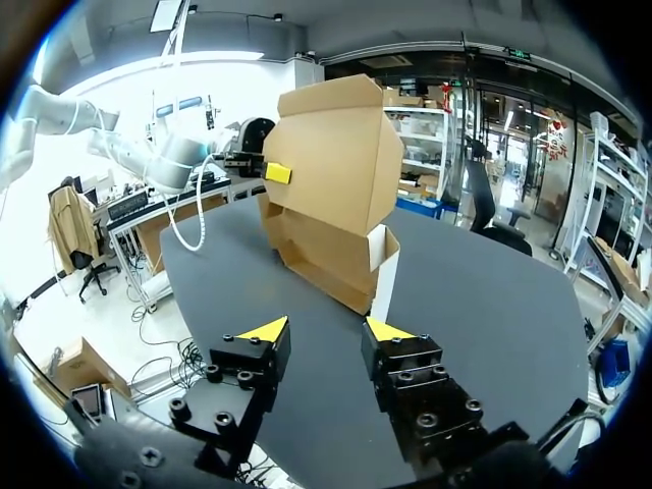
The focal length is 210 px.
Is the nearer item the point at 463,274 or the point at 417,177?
the point at 463,274

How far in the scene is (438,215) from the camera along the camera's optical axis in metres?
2.34

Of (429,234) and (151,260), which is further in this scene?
(151,260)

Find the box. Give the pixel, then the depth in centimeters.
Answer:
(331, 246), 36.1 centimeters

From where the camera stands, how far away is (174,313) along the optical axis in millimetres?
1174

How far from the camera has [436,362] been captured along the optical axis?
7.3 cm

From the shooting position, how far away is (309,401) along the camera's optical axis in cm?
18.9

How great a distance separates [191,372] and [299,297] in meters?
0.99

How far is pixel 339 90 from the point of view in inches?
8.13

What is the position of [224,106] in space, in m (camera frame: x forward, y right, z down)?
(2.546, -1.614, -2.155)

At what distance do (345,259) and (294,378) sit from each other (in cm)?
20.1

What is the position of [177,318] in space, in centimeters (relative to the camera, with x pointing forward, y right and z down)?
(113.8, -102.7, 50.2)

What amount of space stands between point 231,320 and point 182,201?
48.25 inches

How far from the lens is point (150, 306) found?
1.15 m

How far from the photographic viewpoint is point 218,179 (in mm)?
1351

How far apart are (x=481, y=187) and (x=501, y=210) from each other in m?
2.66

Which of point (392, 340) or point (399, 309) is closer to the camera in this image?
point (392, 340)

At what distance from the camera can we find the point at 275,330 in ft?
0.32
